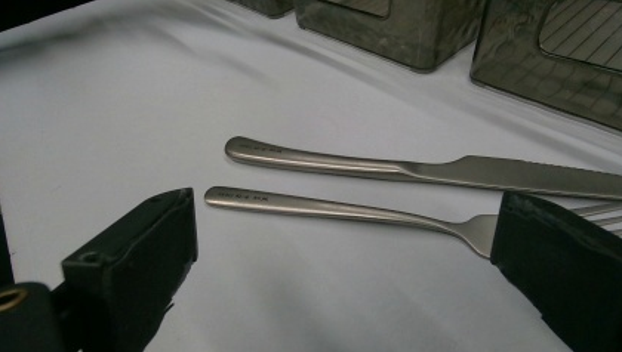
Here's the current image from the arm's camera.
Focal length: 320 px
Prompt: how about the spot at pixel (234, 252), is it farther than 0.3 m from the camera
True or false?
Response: False

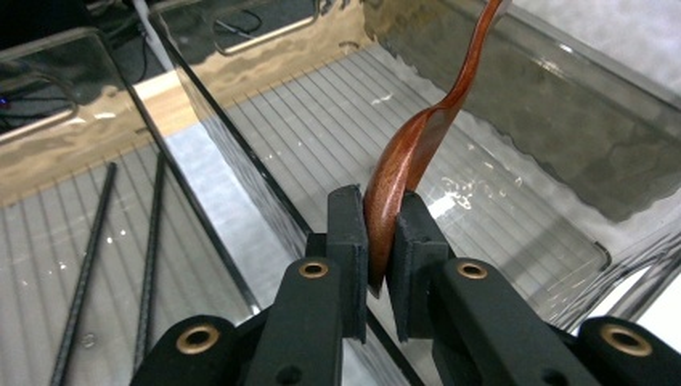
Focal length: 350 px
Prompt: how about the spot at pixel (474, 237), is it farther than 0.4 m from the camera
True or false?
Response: False

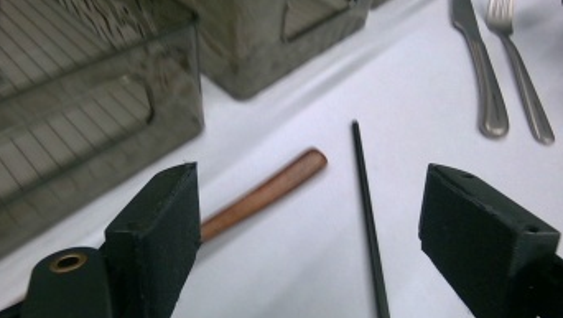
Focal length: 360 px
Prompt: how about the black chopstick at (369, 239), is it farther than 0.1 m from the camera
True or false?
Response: True

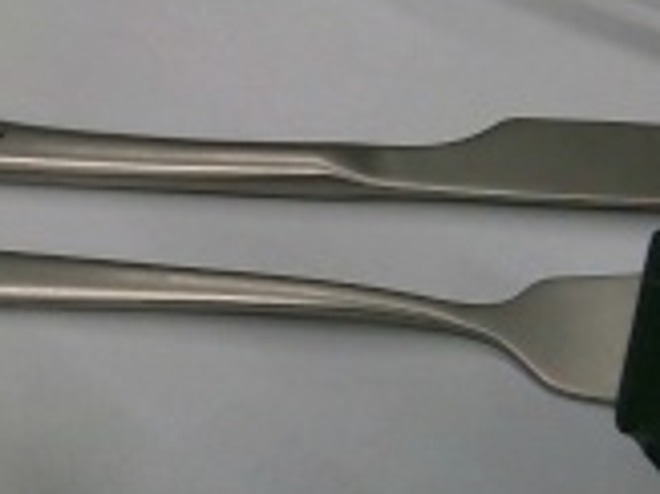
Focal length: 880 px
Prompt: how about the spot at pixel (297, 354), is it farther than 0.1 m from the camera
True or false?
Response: True

